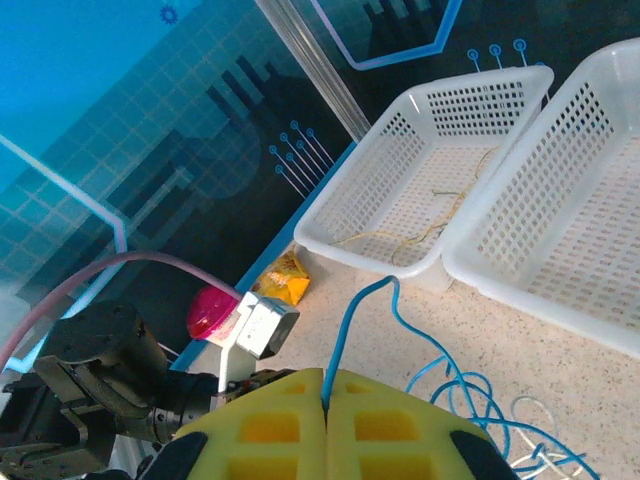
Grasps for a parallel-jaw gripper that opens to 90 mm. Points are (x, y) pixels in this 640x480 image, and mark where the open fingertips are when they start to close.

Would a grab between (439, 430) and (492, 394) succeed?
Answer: No

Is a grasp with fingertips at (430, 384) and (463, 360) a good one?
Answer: Yes

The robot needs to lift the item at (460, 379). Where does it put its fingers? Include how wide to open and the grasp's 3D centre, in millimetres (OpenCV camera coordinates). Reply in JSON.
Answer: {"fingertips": [[436, 363], [458, 349]], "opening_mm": 29, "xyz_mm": [140, 125, 435]}

